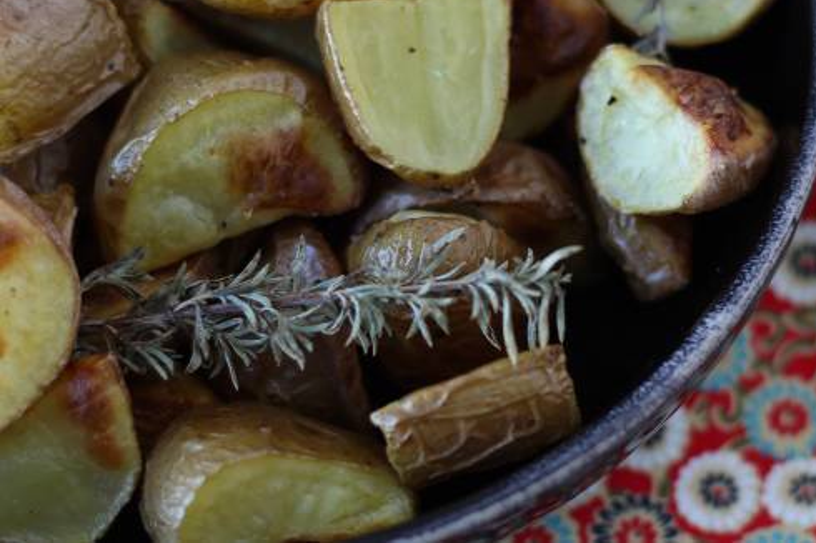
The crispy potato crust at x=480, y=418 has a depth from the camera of 361 mm.
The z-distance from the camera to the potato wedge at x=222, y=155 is 375 mm.
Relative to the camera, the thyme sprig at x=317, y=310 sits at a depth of 365 mm.
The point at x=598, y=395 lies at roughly 407 mm from the camera.
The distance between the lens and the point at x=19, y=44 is 366 mm.
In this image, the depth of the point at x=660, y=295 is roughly 403 mm.
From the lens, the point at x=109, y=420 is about 355 mm away.
